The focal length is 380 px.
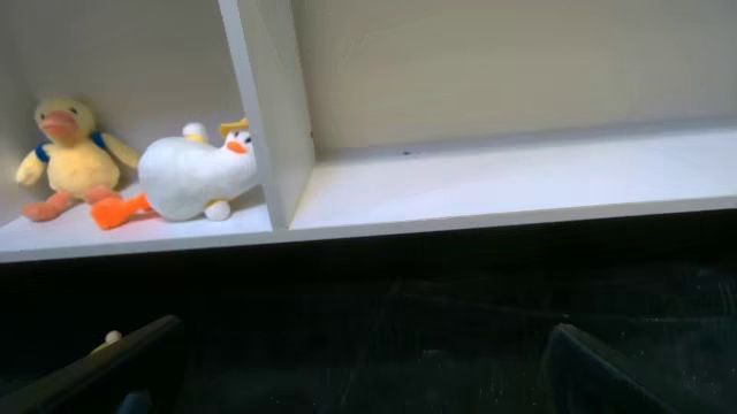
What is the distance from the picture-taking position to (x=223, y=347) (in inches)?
12.68

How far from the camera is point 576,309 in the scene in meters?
0.318

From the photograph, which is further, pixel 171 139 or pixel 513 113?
pixel 513 113

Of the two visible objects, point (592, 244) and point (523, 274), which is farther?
point (592, 244)

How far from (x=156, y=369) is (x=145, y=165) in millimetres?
301

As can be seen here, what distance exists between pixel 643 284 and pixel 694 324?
49mm

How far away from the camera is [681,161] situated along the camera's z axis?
359 mm

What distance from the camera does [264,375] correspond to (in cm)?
29.2

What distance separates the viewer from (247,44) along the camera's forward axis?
0.263 metres

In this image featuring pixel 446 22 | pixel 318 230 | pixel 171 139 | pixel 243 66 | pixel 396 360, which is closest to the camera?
pixel 243 66

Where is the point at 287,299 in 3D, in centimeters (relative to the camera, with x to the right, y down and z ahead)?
(-7.7, 8.7, 36.7)

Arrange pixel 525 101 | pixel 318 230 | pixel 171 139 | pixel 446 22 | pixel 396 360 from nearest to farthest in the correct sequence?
pixel 396 360
pixel 318 230
pixel 171 139
pixel 446 22
pixel 525 101

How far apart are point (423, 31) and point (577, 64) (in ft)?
0.610

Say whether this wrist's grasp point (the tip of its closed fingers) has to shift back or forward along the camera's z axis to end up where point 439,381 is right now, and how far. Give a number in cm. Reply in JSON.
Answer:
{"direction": "forward", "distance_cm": 17.3}

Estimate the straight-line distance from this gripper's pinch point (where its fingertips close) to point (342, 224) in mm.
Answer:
216

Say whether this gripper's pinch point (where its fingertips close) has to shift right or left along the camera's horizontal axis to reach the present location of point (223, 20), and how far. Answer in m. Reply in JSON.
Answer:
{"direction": "left", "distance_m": 0.096}

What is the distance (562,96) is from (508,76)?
0.073 metres

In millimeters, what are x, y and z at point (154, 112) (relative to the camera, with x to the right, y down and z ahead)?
(-251, -117, 445)

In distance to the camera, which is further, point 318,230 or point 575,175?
point 575,175

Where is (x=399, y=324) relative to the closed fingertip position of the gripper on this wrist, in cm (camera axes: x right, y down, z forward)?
(2.8, 6.8, 22.5)

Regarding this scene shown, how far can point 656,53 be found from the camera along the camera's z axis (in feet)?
1.418

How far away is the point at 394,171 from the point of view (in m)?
0.407

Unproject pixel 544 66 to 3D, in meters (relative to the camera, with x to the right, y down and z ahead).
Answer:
(0.208, -0.169, 0.439)

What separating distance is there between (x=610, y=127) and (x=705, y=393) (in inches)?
12.57

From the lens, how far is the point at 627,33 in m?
0.424

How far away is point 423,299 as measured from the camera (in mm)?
348

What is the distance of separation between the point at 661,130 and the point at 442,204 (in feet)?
1.015
